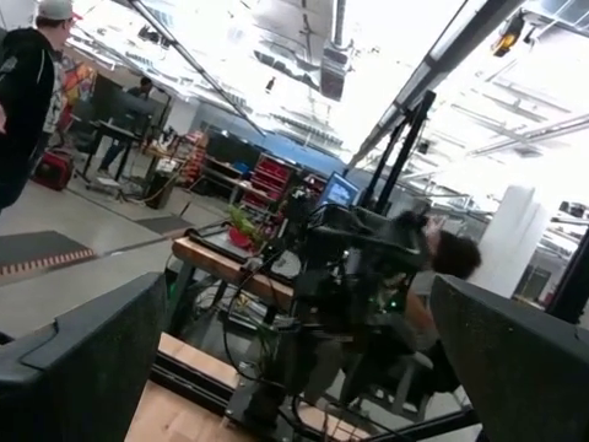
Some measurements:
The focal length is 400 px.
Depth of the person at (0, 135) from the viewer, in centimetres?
Somewhere near 215.0cm.
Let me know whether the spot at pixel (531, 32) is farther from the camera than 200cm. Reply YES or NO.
YES
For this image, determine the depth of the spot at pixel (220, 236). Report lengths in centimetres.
The camera is 216.9cm from the spot at pixel (220, 236).
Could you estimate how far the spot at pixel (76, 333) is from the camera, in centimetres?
Somewhere near 6.7cm.
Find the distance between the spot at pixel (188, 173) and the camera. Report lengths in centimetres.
I'd estimate 568.6cm.
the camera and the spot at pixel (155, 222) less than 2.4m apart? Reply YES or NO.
NO
